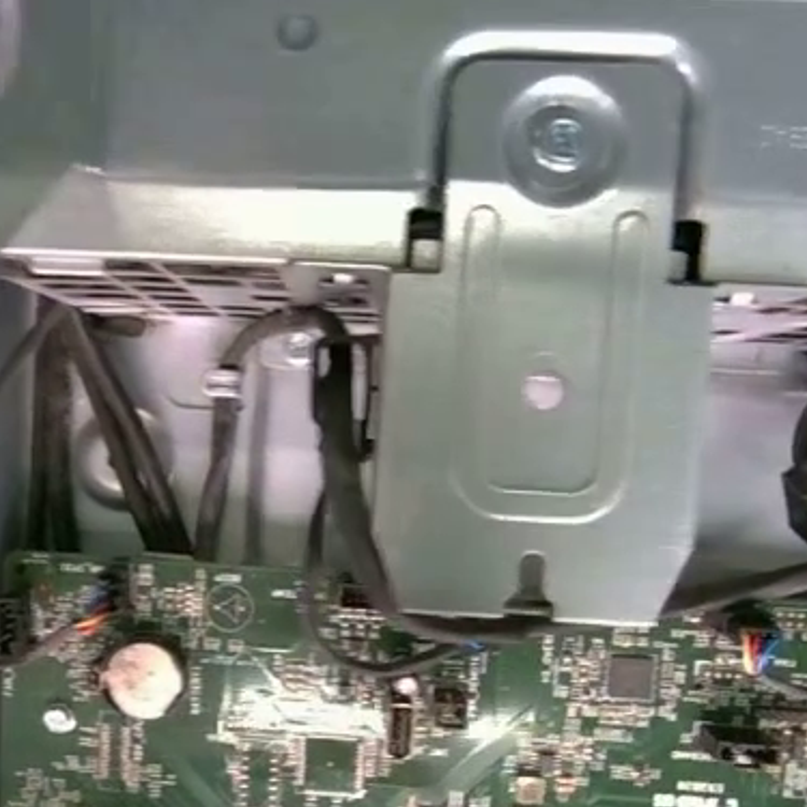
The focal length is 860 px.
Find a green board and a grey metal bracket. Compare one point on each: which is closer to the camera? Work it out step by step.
Green board: pixel (558, 775), depth ≈ 21.6 cm
Grey metal bracket: pixel (543, 360), depth ≈ 12.8 cm
Depths: 12.8 < 21.6
Closer to the camera: grey metal bracket
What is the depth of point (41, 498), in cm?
23.5
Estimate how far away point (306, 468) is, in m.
0.229
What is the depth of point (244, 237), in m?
0.133
